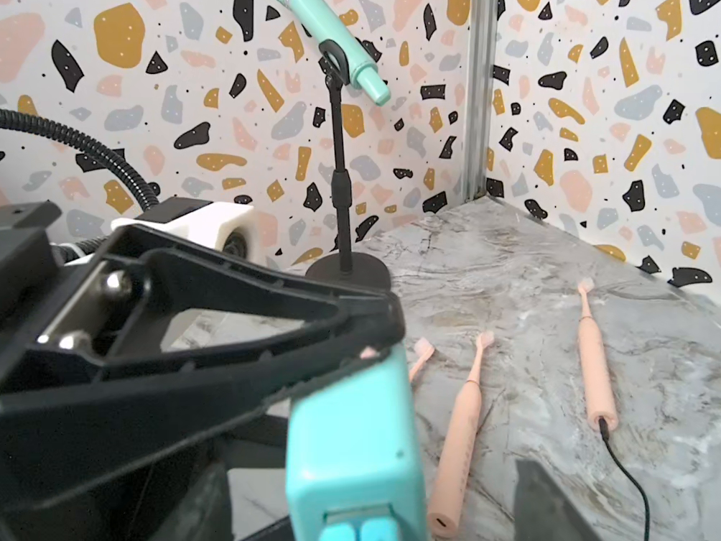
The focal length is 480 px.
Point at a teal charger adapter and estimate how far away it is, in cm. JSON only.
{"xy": [352, 458], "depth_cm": 8.6}
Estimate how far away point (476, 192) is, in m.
0.905
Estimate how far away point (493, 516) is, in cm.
36.6
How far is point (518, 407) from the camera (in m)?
0.457
